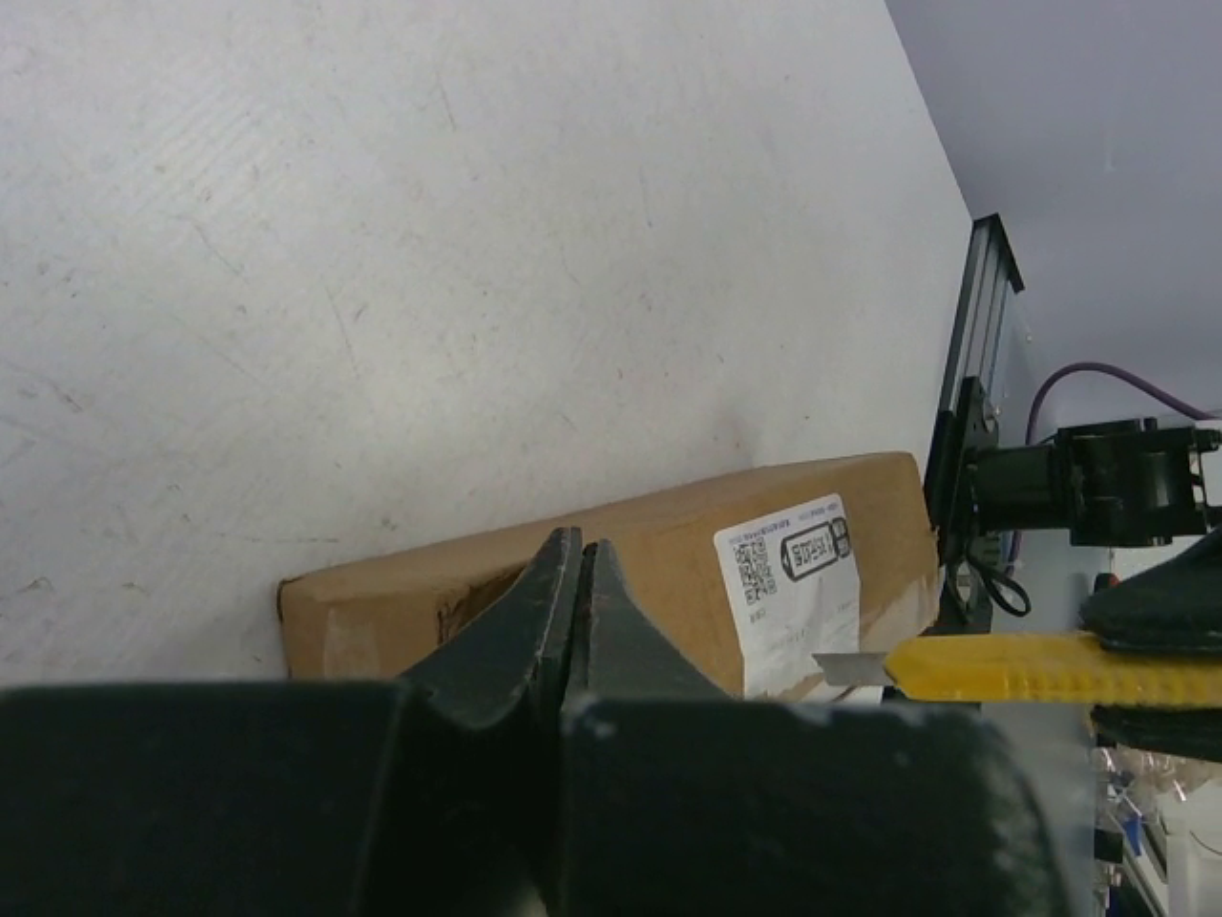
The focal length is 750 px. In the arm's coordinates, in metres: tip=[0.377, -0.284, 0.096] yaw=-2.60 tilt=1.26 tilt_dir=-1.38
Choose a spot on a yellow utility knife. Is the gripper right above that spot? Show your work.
Yellow utility knife: at (990, 667)
Spot straight below the gripper: (450, 565)
Error right in the image: about 0.086 m
Error up in the image: about -0.022 m
Image right, in the arm's axes = (cos(yaw), sin(yaw)) = (cos(-2.60), sin(-2.60)) = (-0.857, -0.516)
Image up, in the arm's axes = (-sin(yaw), cos(yaw)) = (0.516, -0.857)
Move = error right * image right + error up * image up = 0.086 * (-0.857, -0.516) + (-0.022) * (0.516, -0.857) = (-0.085, -0.026) m
Goal = tip + move = (0.377, -0.284) + (-0.085, -0.026) = (0.292, -0.310) m
Distance to move = sqrt((-0.085)^2 + (-0.026)^2) = 0.089 m
Lined up (within 0.02 m)? 0.089 >= 0.02, so no
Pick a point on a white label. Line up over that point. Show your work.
White label: at (787, 562)
Spot straight below the gripper: (450, 565)
Error right in the image: about 0.086 m
Error up in the image: about 0.005 m
Image right, in the arm's axes = (cos(yaw), sin(yaw)) = (cos(-2.60), sin(-2.60)) = (-0.857, -0.516)
Image up, in the arm's axes = (-sin(yaw), cos(yaw)) = (0.516, -0.857)
Move = error right * image right + error up * image up = 0.086 * (-0.857, -0.516) + 0.005 * (0.516, -0.857) = (-0.071, -0.049) m
Goal = tip + move = (0.377, -0.284) + (-0.071, -0.049) = (0.306, -0.333) m
Distance to move = sqrt((-0.071)^2 + (-0.049)^2) = 0.086 m
Lined up already (within 0.02 m)? 0.086 >= 0.02, so no
